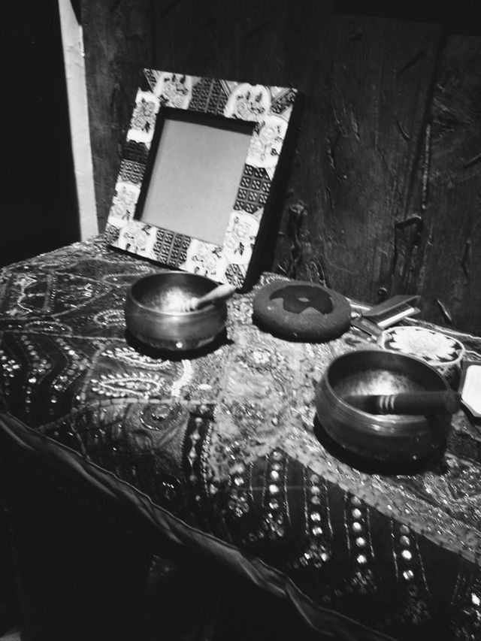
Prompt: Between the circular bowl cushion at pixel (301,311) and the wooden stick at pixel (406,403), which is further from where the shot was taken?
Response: The circular bowl cushion.

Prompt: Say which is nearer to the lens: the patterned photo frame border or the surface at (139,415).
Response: The surface at (139,415).

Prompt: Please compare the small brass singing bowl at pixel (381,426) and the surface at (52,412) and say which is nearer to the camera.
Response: The small brass singing bowl at pixel (381,426).

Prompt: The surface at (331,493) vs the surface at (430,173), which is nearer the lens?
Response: The surface at (331,493).

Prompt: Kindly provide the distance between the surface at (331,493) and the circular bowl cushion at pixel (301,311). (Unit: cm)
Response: Approx. 23.0 centimetres.

